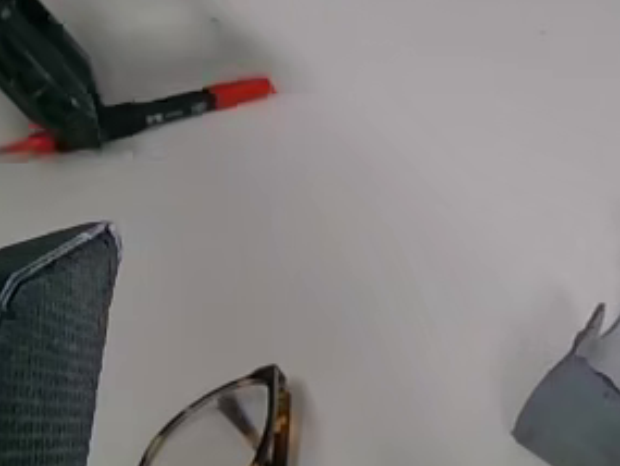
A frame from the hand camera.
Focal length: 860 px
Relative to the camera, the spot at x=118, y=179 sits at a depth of 36.4 cm.
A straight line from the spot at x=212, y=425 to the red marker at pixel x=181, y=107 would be 17.9 cm long.
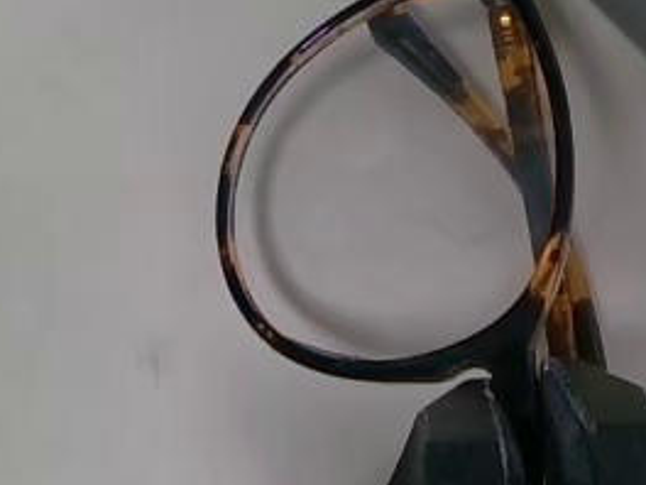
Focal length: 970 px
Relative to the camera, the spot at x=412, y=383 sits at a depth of 11.6 cm.
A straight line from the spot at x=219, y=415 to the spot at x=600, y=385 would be 5.4 cm long.
